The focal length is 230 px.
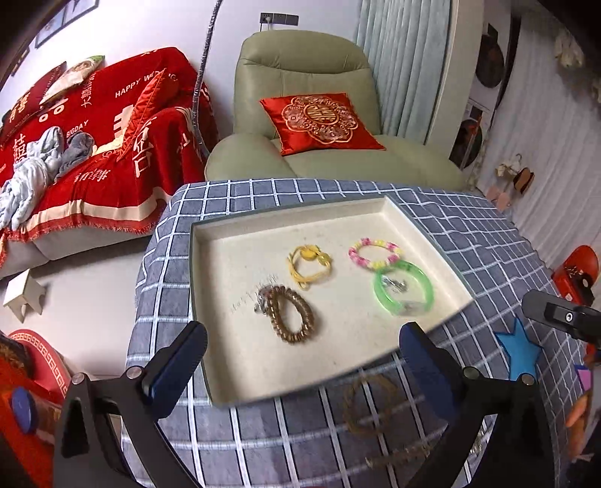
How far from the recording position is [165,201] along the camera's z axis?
0.710 m

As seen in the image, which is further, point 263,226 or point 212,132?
point 212,132

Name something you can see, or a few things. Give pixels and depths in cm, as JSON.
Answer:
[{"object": "tray", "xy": [225, 285], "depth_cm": 24.0}]

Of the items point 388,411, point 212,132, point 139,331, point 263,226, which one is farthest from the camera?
point 212,132

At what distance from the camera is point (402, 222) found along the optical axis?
32.2 cm

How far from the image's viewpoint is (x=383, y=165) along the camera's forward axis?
715 millimetres

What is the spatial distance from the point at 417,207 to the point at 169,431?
48.9cm

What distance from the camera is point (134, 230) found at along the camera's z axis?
69.3 cm

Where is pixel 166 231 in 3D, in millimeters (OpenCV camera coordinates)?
(-195, -37, 287)

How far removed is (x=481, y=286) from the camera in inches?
10.69

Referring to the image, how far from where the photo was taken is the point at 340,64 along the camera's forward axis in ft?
2.948

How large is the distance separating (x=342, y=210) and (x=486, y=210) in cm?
43.1

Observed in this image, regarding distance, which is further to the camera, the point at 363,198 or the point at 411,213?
the point at 411,213

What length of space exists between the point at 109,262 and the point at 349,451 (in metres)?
1.257

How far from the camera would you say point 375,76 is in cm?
102.4

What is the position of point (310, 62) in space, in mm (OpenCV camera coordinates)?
(38, -974, 862)

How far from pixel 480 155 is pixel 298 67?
1.957m

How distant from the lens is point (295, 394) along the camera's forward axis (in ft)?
0.563
